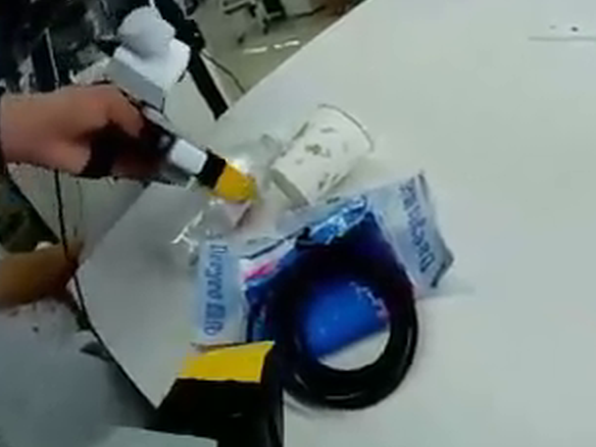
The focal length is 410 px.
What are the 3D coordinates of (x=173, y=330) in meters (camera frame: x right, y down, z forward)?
(-0.117, 0.096, 0.357)

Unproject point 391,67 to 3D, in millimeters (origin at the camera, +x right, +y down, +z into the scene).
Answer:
(121, -213, 528)

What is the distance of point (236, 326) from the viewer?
31.6cm

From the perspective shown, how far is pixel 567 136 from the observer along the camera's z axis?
29.0 centimetres

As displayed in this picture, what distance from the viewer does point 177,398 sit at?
0.09m

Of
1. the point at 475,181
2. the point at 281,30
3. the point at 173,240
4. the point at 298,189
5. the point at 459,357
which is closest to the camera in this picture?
the point at 459,357

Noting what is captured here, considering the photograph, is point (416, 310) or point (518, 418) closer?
point (518, 418)

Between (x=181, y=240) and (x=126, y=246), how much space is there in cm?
10.9

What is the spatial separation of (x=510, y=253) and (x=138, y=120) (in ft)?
1.01

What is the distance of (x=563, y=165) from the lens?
27.3 cm

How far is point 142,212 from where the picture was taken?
551mm

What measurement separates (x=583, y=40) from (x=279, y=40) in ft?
12.13

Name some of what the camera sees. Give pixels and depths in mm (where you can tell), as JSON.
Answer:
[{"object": "cable coil", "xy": [347, 344]}, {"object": "cup", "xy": [316, 153], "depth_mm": 352}]

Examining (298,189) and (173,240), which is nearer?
(298,189)

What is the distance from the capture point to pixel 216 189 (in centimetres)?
37.3

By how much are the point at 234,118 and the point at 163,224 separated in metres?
0.22

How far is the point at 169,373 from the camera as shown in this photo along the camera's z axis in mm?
324

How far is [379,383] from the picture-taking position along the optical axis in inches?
8.98
